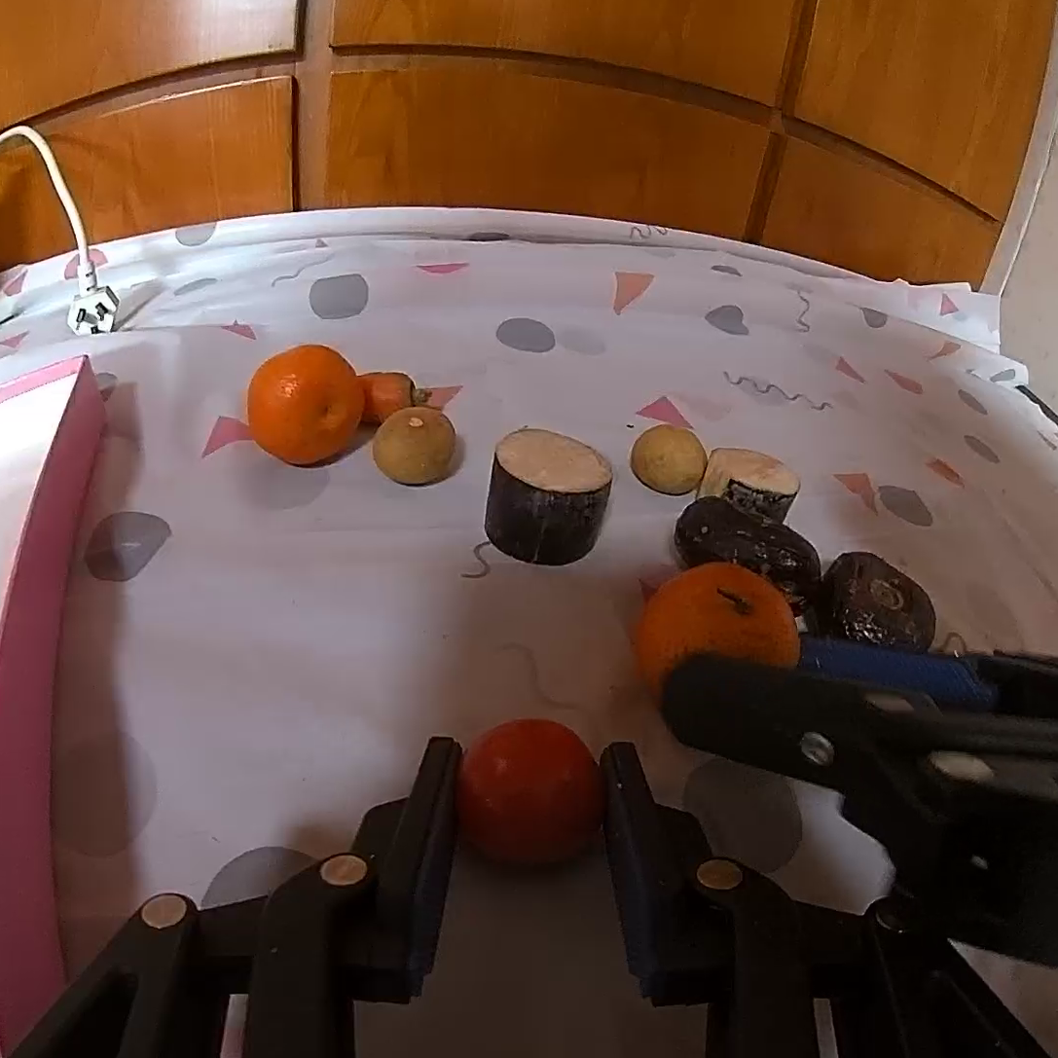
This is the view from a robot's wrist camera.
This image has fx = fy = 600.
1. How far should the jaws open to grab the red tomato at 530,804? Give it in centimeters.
2.6 cm
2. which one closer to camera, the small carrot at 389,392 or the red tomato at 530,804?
The red tomato
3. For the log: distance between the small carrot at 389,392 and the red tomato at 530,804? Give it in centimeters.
16.0 cm
